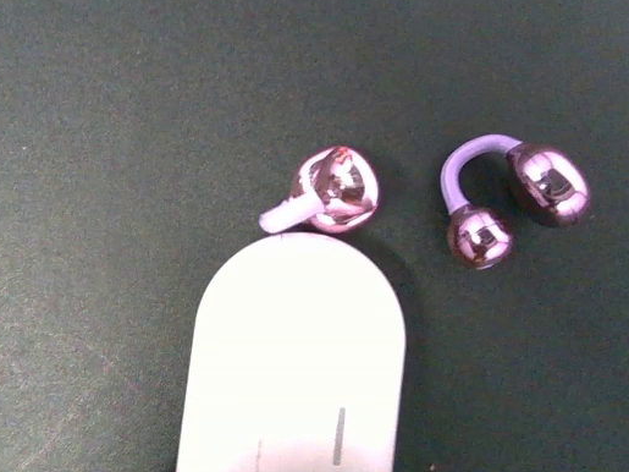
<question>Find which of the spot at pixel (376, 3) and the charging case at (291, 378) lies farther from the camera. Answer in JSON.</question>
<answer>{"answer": "spot at pixel (376, 3)"}</answer>
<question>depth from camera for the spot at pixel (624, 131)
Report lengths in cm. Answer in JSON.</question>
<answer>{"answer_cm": 12.7}</answer>
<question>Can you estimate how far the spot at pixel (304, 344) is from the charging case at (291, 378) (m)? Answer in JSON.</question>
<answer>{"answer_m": 0.007}</answer>
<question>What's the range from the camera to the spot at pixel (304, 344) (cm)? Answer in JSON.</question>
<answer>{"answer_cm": 9.7}</answer>
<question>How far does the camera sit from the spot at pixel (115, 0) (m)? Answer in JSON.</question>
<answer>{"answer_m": 0.112}</answer>
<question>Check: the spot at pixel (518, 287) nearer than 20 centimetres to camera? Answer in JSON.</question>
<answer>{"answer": true}</answer>
